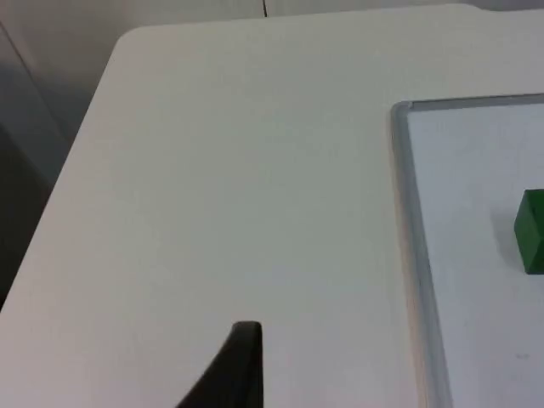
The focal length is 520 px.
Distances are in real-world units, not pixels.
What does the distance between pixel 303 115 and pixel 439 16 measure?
250 mm

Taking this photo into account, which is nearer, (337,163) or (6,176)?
(337,163)

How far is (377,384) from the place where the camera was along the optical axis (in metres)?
0.38

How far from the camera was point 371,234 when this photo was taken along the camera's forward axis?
469 millimetres

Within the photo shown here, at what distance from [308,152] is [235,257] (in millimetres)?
147

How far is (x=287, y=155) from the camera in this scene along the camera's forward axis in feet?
1.79

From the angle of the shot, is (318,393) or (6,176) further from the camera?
(6,176)

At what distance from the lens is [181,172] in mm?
546

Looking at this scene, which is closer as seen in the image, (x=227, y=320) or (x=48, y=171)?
(x=227, y=320)

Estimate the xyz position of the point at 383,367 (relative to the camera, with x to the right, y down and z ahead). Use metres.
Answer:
(0.080, 0.115, 0.389)

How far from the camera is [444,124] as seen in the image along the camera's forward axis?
55.0cm

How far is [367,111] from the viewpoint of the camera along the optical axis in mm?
577

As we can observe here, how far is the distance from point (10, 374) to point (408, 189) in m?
0.38

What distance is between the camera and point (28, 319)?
448 mm

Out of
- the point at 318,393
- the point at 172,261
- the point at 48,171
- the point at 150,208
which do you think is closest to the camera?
the point at 318,393

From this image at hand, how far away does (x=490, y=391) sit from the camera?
37.1cm

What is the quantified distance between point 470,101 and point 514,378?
30.7cm

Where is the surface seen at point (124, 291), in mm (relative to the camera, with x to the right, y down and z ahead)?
(-132, 69, 456)

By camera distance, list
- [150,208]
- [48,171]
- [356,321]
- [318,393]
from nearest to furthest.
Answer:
1. [318,393]
2. [356,321]
3. [150,208]
4. [48,171]

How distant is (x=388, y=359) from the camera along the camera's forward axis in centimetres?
39.3

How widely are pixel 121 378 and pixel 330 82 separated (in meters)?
0.40

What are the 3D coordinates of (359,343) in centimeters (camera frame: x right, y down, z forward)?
(6.4, 10.1, 40.3)

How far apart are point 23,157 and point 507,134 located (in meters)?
0.85
